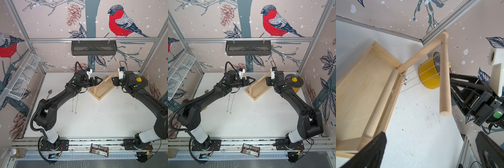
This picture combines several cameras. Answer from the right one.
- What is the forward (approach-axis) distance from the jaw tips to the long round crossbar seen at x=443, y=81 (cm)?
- Roughly 7.8 cm.
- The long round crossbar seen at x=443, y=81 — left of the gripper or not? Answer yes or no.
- No.
